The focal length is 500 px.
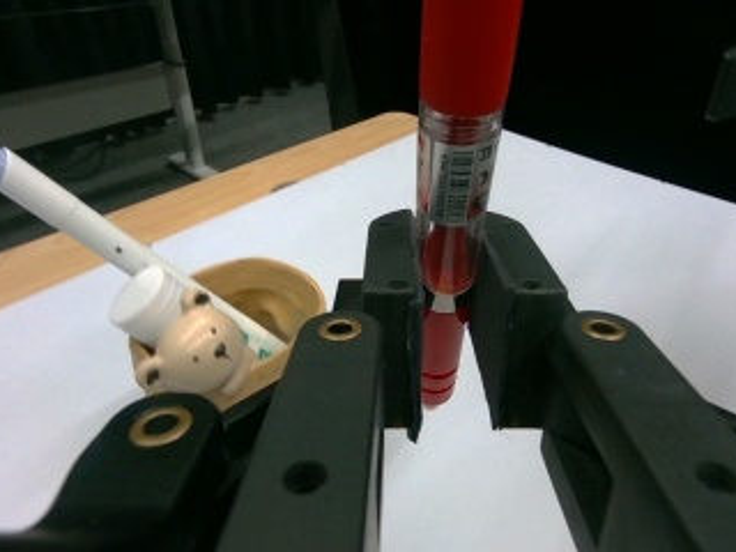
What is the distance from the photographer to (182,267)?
0.362 meters

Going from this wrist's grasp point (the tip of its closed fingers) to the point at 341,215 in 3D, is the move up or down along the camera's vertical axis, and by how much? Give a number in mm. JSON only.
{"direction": "up", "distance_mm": 53}

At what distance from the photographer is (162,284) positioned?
0.184 meters

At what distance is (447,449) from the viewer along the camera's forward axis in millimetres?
245

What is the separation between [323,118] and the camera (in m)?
2.393

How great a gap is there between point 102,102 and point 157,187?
32.6cm

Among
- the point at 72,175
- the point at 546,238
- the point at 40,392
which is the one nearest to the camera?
the point at 40,392

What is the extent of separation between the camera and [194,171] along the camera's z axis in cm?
185.7

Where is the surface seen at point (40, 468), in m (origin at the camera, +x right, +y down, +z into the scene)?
(-0.150, 0.089, 0.241)

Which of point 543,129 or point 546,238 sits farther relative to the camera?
point 543,129

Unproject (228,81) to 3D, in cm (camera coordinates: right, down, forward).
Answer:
(-64.4, -90.8, 238.1)

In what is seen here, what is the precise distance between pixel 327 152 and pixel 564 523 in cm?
44.6

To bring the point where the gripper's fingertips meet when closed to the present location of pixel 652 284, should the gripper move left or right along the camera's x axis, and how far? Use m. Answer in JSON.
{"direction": "right", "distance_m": 0.187}

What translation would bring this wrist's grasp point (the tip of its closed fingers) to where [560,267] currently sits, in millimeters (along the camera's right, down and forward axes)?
(125, -8, 253)

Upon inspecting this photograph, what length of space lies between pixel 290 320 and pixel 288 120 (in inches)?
89.89

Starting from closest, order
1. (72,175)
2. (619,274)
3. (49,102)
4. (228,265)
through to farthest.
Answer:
1. (228,265)
2. (619,274)
3. (49,102)
4. (72,175)

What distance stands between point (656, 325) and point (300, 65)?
8.702 ft

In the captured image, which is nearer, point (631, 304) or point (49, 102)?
point (631, 304)

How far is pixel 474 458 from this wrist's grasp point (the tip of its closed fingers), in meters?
0.159

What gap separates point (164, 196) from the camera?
0.480 meters

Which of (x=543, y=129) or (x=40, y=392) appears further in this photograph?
(x=543, y=129)

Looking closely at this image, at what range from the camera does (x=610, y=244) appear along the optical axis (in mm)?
388

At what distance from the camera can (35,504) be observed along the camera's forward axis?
0.745 feet

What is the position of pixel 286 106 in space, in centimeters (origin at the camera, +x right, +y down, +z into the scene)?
(-40.1, -84.2, 252.4)

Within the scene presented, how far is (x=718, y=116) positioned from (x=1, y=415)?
0.354 metres

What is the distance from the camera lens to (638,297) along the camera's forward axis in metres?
0.334

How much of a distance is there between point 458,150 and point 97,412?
265 mm
